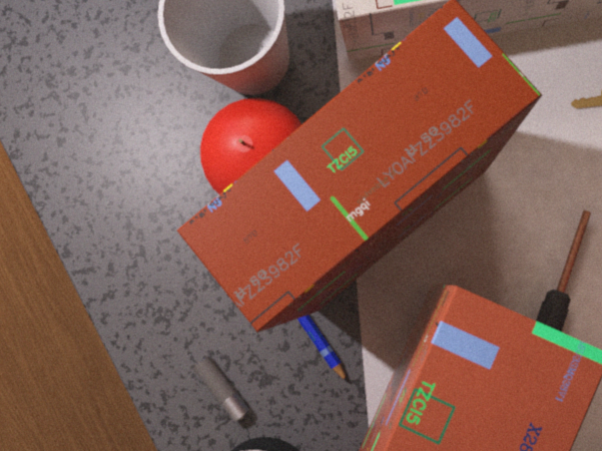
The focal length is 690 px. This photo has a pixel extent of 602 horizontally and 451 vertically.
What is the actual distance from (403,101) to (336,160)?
39 millimetres

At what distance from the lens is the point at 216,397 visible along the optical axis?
0.501 meters

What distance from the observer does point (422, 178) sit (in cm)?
29.5

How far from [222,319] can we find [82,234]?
0.419 ft

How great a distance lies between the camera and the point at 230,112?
46.3 cm

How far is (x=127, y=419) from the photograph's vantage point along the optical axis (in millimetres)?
1322

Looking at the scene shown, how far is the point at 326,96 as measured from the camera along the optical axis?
1.703 feet

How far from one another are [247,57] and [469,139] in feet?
0.902

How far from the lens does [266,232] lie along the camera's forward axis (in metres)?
0.303

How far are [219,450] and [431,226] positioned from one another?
0.226 meters

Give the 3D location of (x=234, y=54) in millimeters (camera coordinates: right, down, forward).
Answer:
(-51, -130, 528)

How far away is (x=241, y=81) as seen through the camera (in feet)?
1.534

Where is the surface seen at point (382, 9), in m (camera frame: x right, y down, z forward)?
(0.051, -0.136, 0.432)

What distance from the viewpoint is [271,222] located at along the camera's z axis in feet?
0.994

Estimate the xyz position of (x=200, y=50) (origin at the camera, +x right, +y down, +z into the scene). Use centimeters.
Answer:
(-7.2, -12.5, 49.6)

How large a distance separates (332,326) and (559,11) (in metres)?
0.274

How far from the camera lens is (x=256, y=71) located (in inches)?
17.88
